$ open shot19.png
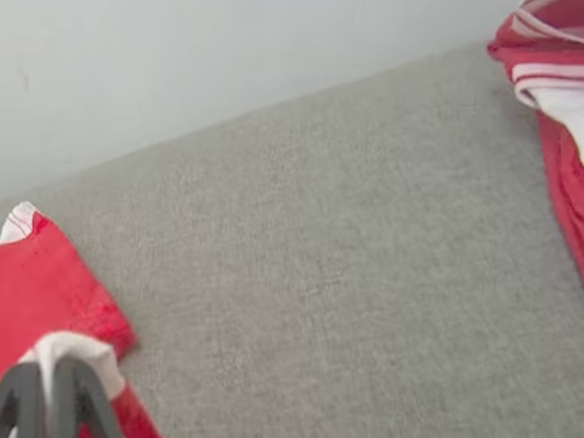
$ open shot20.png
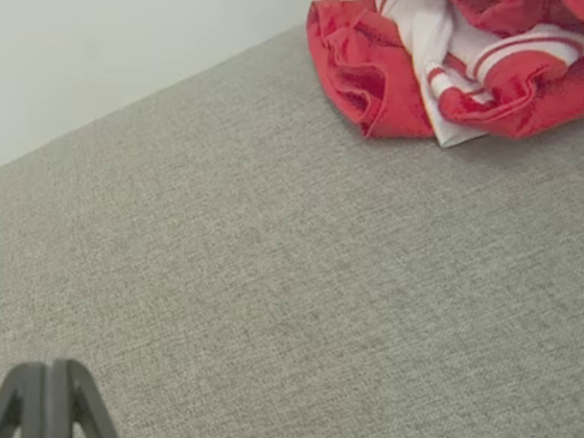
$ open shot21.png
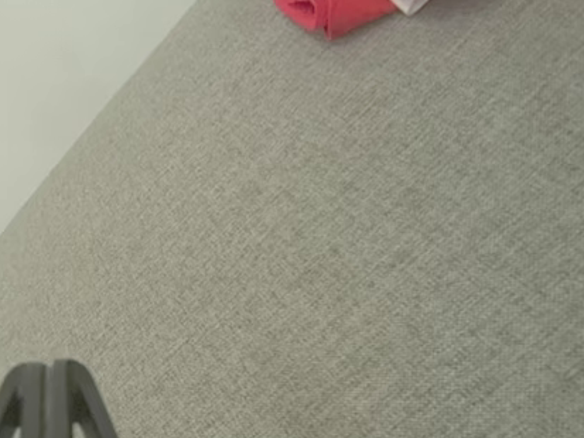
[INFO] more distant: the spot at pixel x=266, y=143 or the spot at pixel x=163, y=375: The spot at pixel x=266, y=143
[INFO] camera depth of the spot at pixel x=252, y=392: 21.7 cm
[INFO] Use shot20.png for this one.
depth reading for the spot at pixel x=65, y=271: 28.8 cm
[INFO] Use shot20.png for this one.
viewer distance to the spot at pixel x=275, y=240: 26.9 cm
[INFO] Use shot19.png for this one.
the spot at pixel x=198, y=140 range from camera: 41.4 cm
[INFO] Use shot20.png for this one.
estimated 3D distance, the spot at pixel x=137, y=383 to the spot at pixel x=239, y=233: 7.8 cm
